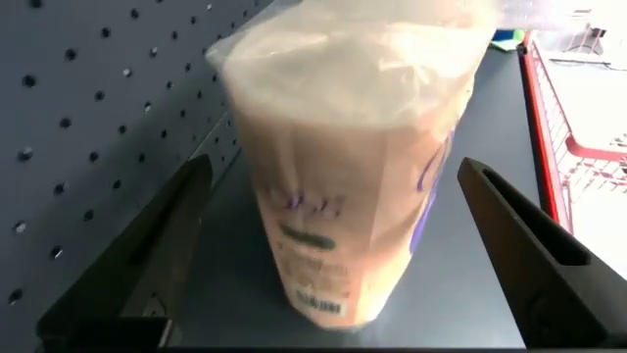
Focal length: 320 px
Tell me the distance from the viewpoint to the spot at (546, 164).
27 centimetres
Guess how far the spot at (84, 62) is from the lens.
15 centimetres
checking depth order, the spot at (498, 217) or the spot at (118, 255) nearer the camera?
The spot at (118, 255)
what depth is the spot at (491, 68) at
36 centimetres
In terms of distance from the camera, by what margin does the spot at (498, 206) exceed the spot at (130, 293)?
3 centimetres
